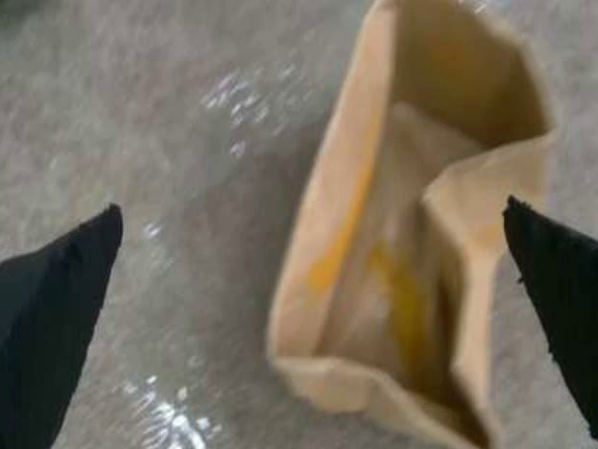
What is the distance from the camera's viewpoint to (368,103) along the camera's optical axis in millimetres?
235

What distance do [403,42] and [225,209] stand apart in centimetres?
11.7

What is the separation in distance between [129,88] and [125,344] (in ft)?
0.36

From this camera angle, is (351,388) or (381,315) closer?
(351,388)

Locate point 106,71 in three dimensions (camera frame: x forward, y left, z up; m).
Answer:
(0.275, 0.114, 0.068)

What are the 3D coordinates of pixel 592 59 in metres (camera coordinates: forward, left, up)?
(0.317, -0.191, 0.081)

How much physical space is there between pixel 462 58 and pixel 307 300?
116 millimetres

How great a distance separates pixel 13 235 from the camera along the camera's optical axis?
0.25 m

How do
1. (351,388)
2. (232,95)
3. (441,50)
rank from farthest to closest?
(232,95)
(441,50)
(351,388)

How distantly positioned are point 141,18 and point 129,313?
13.3cm

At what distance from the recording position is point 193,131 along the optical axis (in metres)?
0.28

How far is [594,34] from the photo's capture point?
0.32 m

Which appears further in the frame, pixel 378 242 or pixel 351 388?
pixel 378 242

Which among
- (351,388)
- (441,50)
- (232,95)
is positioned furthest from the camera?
(232,95)

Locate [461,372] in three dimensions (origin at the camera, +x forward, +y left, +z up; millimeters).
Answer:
(197, -66, -45)

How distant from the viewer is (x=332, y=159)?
0.710 ft

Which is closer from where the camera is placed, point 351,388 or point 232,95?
point 351,388

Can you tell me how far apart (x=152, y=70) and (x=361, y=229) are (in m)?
0.14

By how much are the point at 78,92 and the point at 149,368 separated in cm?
12.7

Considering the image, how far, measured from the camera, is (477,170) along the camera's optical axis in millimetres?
221

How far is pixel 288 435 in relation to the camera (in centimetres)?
25.0

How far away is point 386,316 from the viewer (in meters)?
0.24

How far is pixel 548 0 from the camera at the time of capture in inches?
12.67
